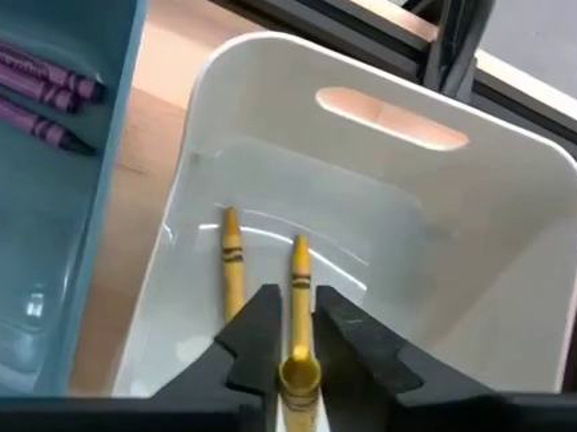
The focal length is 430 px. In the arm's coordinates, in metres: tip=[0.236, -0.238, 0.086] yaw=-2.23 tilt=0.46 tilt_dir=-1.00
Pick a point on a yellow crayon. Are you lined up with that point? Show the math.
Yellow crayon: pixel (233, 245)
Spot straight below the gripper: (257, 292)
Offset right in the image ≈ -0.012 m
Offset up in the image ≈ 0.021 m
Image right, in the arm's axes = (cos(yaw), sin(yaw)) = (cos(-2.23), sin(-2.23)) = (-0.612, -0.790)
Image up, in the arm's axes = (-sin(yaw), cos(yaw)) = (0.790, -0.612)
Move = offset right × image right + offset up × image up = -0.012 × (-0.612, -0.790) + 0.021 × (0.790, -0.612) = (0.024, -0.003) m
Target = tip + move = (0.236, -0.238) + (0.024, -0.003) = (0.260, -0.241) m
Length of the move = √(0.024² + (-0.003)²) = 0.024 m
Lined up (within 0.02 m)? 0.024 ≥ 0.02, so no
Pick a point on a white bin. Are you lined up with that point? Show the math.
White bin: pixel (446, 226)
Spot straight below the gripper: (257, 292)
Offset right in the image ≈ 0.086 m
Offset up in the image ≈ 0.031 m
Image right, in the arm's axes = (cos(yaw), sin(yaw)) = (cos(-2.23), sin(-2.23)) = (-0.612, -0.790)
Image up, in the arm's axes = (-sin(yaw), cos(yaw)) = (0.790, -0.612)
Move = offset right × image right + offset up × image up = 0.086 × (-0.612, -0.790) + 0.031 × (0.790, -0.612) = (-0.028, -0.087) m
Target = tip + move = (0.236, -0.238) + (-0.028, -0.087) = (0.208, -0.325) m
Length of the move = √((-0.028)² + (-0.087)²) = 0.091 m
Lined up (within 0.02 m)? 0.091 ≥ 0.02, so no
